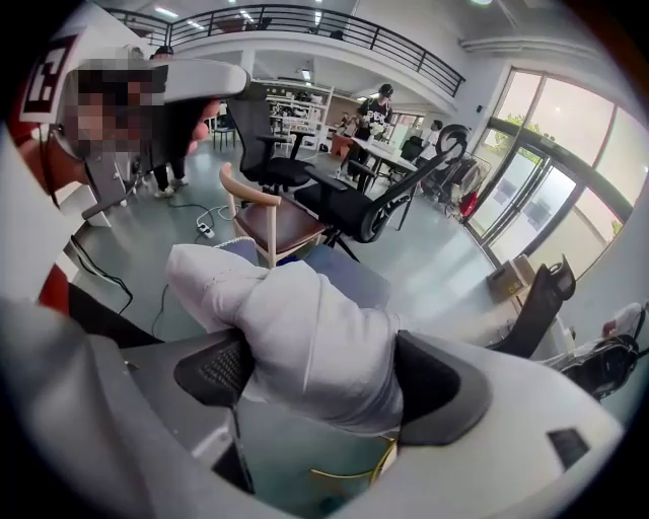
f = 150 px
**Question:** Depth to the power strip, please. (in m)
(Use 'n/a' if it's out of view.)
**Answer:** 1.13m

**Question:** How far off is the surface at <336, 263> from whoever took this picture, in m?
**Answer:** 0.74m

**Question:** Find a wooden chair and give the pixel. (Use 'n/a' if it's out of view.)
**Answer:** <269, 219>

